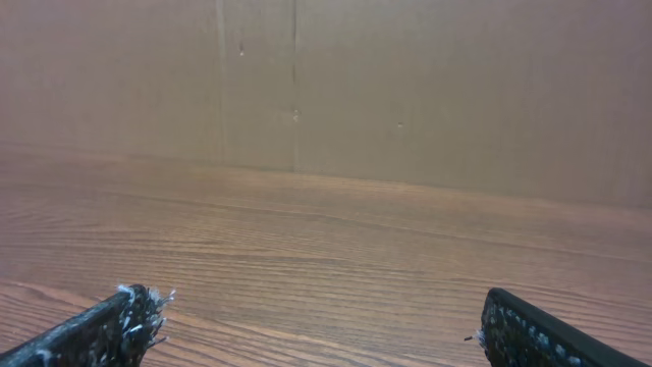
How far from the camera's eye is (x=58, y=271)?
37.6 cm

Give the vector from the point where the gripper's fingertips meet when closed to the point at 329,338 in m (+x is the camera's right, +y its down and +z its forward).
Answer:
(0.006, 0.110, 0.209)

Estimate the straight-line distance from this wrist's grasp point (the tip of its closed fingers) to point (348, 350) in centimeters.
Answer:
23.2

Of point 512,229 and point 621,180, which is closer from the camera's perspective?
point 512,229

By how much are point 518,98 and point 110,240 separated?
64.4 cm

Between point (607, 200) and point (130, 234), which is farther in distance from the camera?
point (607, 200)

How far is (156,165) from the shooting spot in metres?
0.669

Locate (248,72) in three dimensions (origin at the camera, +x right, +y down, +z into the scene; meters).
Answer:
(-0.137, -0.200, 0.604)

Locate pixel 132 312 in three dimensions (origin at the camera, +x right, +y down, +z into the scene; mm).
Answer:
(-48, 33, 83)

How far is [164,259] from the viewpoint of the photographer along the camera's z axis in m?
0.402

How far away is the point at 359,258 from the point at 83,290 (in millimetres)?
310

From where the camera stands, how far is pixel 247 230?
463 mm

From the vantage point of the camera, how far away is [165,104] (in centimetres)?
65.9

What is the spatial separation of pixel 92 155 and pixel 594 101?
955mm

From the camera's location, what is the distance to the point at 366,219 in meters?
0.501

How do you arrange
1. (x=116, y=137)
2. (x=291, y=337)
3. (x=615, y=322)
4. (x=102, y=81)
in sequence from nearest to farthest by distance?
(x=291, y=337), (x=615, y=322), (x=102, y=81), (x=116, y=137)

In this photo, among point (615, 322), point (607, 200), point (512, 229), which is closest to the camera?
point (615, 322)

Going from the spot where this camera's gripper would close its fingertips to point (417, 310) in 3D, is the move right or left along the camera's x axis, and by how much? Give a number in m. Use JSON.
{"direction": "right", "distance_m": 0.097}

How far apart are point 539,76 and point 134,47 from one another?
0.716 m

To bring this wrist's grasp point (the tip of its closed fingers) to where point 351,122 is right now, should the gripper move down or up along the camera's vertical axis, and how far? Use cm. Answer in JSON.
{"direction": "up", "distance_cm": 14.2}

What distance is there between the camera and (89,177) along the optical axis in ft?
2.000

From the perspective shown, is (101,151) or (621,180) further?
(101,151)

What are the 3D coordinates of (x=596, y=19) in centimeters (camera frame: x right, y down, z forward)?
(39.9, -23.7, 47.8)

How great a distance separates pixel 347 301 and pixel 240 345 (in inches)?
4.53

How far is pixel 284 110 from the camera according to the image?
0.618m

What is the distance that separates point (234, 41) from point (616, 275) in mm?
657

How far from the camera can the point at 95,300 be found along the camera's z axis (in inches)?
13.35
